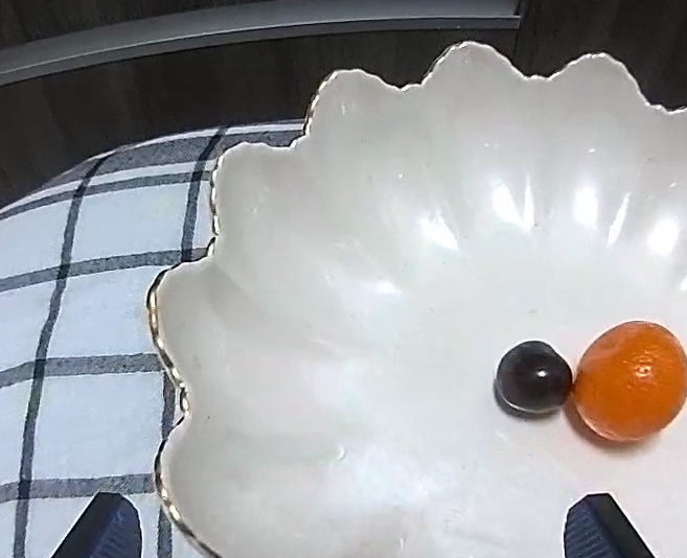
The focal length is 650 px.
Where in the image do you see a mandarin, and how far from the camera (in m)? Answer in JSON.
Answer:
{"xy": [633, 381], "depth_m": 0.199}

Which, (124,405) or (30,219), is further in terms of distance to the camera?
(30,219)

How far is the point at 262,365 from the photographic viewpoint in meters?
0.222

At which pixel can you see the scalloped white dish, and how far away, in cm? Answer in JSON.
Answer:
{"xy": [622, 122], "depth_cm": 26.7}

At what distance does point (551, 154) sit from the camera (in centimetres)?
27.6

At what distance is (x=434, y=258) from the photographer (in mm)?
273

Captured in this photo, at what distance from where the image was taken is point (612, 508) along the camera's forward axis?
0.099 meters

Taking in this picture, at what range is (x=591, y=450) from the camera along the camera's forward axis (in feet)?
0.727

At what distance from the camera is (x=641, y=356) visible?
200 millimetres

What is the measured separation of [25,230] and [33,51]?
308mm

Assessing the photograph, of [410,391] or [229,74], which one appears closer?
[410,391]

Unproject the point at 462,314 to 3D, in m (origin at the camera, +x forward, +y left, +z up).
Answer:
(0.261, -0.049, -0.014)

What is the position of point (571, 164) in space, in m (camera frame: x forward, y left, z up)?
(0.276, -0.103, 0.053)

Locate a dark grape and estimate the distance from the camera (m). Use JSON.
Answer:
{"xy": [533, 381], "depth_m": 0.215}

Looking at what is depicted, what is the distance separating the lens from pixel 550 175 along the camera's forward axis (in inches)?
10.94

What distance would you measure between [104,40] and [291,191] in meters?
0.381

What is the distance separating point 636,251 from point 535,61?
14.79 inches

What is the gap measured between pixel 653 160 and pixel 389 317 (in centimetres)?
14.1

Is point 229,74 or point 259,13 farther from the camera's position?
point 229,74

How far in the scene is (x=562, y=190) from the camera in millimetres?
278
